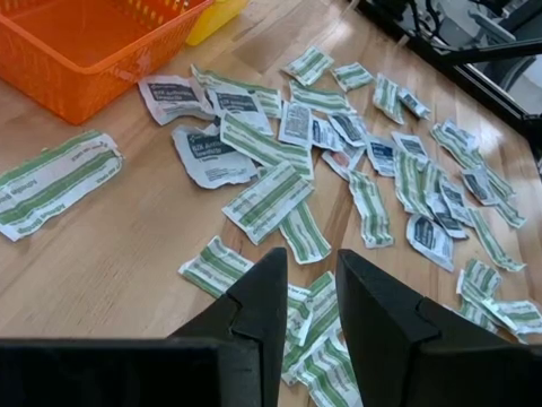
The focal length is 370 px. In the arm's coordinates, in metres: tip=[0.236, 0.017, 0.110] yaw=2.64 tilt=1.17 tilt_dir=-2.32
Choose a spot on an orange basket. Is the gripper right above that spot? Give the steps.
Orange basket: at (0, 29)
Going straight down, the gripper lands at: (189, 380)
Gap right in the picture ≈ -0.143 m
Gap up in the picture ≈ 0.132 m
Picture right, in the arm's axes = (cos(yaw), sin(yaw)) = (cos(2.64), sin(2.64)) = (-0.877, 0.481)
Picture up, in the arm's axes = (-sin(yaw), cos(yaw)) = (-0.481, -0.877)
Move = gap right * picture right + gap up * picture up = -0.143 * (-0.877, 0.481) + 0.132 * (-0.481, -0.877) = (0.062, -0.185) m
New position = tip + move = (0.236, 0.017) + (0.062, -0.185) = (0.298, -0.168) m
Length of the move = sqrt(0.062^2 + (-0.185)^2) = 0.195 m
Lined up (within 0.02 m)? 0.195 >= 0.02, so no
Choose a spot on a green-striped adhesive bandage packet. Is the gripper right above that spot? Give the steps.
Green-striped adhesive bandage packet: at (16, 201)
Going straight down, the gripper lands at: (189, 380)
Gap right in the picture ≈ -0.109 m
Gap up in the picture ≈ 0.072 m
Picture right, in the arm's axes = (cos(yaw), sin(yaw)) = (cos(2.64), sin(2.64)) = (-0.877, 0.481)
Picture up, in the arm's axes = (-sin(yaw), cos(yaw)) = (-0.481, -0.877)
Move = gap right * picture right + gap up * picture up = -0.109 * (-0.877, 0.481) + 0.072 * (-0.481, -0.877) = (0.061, -0.116) m
New position = tip + move = (0.236, 0.017) + (0.061, -0.116) = (0.297, -0.099) m
Length of the move = sqrt(0.061^2 + (-0.116)^2) = 0.131 m
Lined up (within 0.02 m)? 0.131 >= 0.02, so no
